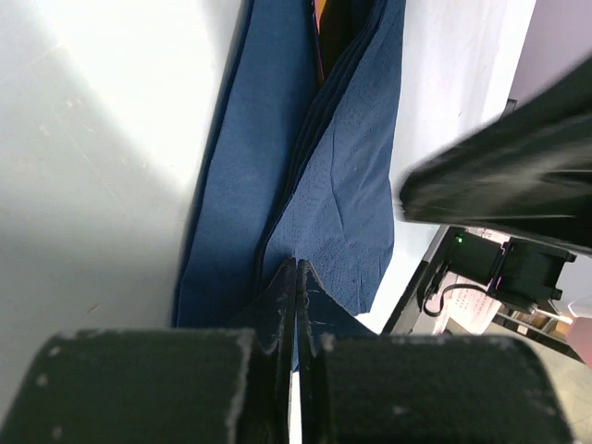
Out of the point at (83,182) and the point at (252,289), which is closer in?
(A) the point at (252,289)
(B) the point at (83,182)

B

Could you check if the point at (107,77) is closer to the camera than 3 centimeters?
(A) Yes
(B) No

B

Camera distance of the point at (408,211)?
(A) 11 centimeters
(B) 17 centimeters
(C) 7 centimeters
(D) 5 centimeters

A

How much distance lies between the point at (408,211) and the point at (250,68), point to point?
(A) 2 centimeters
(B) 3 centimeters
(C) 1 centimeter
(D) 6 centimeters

D

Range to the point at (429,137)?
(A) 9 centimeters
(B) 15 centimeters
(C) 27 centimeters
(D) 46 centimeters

C

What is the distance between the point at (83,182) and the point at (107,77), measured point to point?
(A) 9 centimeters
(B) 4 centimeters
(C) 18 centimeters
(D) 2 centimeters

D

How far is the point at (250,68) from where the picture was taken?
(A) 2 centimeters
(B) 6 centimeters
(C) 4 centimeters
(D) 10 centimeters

D

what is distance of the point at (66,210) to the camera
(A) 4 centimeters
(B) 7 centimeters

B

